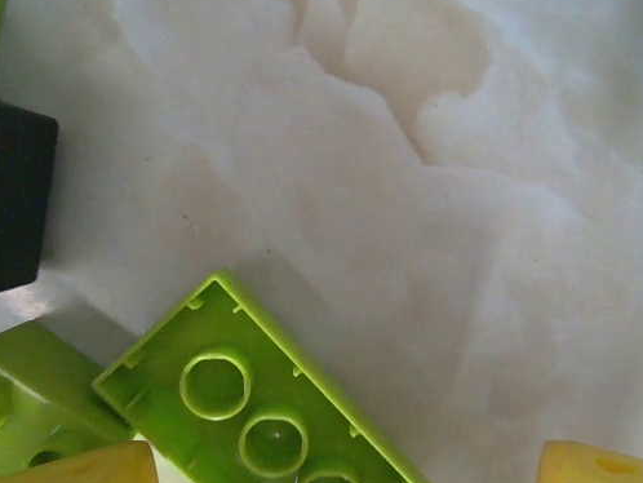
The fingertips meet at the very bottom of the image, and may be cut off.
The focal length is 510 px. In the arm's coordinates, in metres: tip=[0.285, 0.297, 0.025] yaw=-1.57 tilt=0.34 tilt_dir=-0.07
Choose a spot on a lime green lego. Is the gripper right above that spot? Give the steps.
Lime green lego: pixel (217, 386)
Where the gripper would land: (347, 454)
Error right in the image ≈ -0.025 m
Error up in the image ≈ 0.014 m
Image right, in the arm's axes = (cos(yaw), sin(yaw)) = (cos(-1.57), sin(-1.57)) = (0.001, -1.000)
Image up, in the arm's axes = (-sin(yaw), cos(yaw)) = (1.000, 0.001)
Move = error right · image right + error up · image up = -0.025 · (0.001, -1.000) + 0.014 · (1.000, 0.001) = (0.014, 0.025) m
Goal = tip + move = (0.285, 0.297) + (0.014, 0.025) = (0.299, 0.322) m
Length of the move = √(0.014² + 0.025²) = 0.029 m
Lined up (within 0.02 m)? 0.029 ≥ 0.02, so no
